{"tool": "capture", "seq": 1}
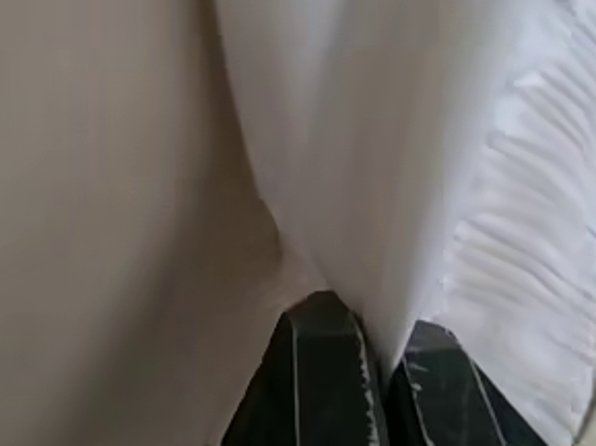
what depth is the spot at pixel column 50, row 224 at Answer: 7.9 cm, roughly.
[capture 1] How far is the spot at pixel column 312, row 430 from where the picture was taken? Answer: About 6.4 cm from the camera.
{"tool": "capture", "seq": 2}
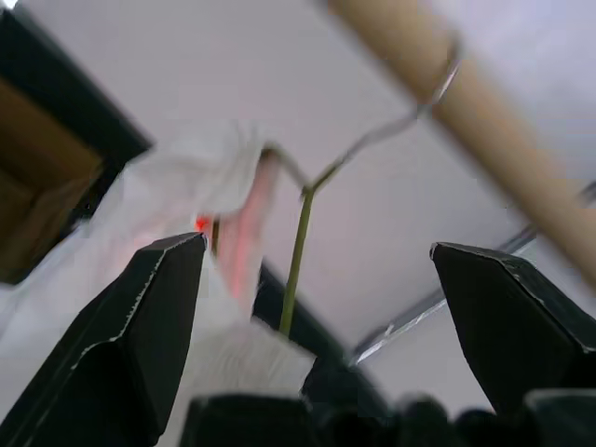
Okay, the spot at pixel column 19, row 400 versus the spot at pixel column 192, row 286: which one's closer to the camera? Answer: It's the spot at pixel column 19, row 400.
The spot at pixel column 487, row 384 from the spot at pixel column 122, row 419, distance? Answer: 7.2 cm
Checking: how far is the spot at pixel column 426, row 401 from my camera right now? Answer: 5.6 cm from the camera.
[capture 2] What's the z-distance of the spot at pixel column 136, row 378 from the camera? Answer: Looks like 6.3 cm.
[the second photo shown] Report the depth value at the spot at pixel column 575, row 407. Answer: Around 4.7 cm.
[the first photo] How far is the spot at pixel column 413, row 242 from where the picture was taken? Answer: I'd estimate 8.0 cm.
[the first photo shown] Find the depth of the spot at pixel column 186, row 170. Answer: Its depth is about 9.0 cm.
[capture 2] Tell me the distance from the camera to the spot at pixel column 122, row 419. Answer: I'd estimate 6.2 cm.
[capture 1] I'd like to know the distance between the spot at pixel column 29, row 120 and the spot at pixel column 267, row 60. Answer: roughly 2.4 cm
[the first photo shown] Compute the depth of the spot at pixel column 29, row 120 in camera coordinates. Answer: Roughly 7.6 cm.
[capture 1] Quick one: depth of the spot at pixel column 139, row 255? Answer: Its depth is about 8.9 cm.
